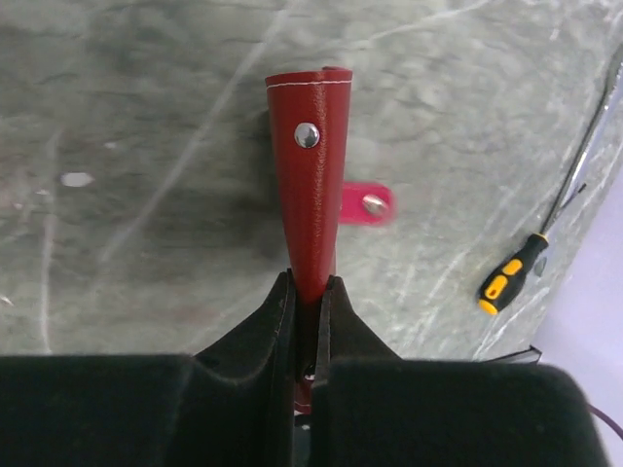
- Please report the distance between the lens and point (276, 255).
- Somewhere near 0.205 m.
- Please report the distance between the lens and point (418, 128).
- Somewhere near 0.228 m.
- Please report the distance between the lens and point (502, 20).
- Somewhere near 0.232 m.
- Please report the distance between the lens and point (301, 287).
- Somewhere near 0.125 m.
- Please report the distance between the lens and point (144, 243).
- Somewhere near 0.164 m.
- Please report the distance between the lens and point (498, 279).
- Somewhere near 0.345 m.
